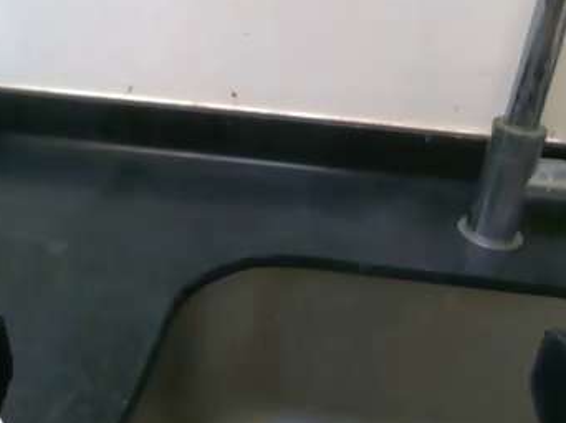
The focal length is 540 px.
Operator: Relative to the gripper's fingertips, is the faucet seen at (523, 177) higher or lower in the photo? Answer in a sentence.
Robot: In the photo, the faucet seen at (523, 177) appears higher than the gripper's fingertips.
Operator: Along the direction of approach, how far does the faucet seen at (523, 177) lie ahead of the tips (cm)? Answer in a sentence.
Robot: The faucet seen at (523, 177) lies ahead of the gripper tips, along the gripper axis, by 26.6 cm.
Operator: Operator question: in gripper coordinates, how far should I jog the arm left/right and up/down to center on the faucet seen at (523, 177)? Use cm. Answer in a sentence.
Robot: It's 17.1 cm to the right and 11.8 cm down in the gripper's frame.
